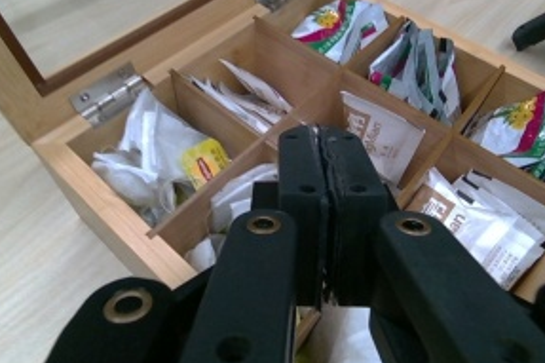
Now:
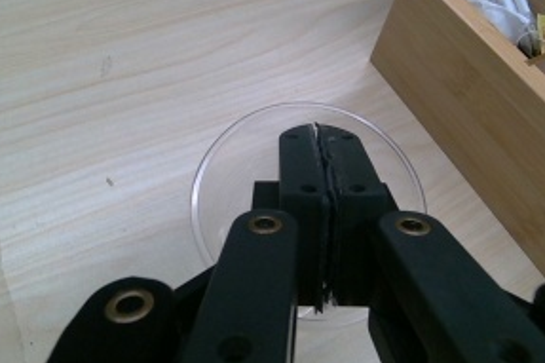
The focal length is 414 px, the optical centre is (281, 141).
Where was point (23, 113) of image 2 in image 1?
out of view
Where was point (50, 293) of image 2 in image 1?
out of view
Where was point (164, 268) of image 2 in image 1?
out of view
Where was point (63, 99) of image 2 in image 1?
out of view
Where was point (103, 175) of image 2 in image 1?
out of view
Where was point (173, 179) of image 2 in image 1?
out of view
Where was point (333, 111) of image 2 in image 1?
[32, 302]
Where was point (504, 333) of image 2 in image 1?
on the gripper
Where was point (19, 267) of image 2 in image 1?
out of view
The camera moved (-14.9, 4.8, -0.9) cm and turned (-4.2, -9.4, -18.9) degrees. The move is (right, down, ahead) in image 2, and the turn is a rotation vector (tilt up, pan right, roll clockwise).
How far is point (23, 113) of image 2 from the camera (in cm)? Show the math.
In image 1: out of view, so can't triangulate
Depth by eye ≈ 23.7 cm
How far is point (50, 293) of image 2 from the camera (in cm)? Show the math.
In image 1: out of view, so can't triangulate
Depth by eye ≈ 18.7 cm
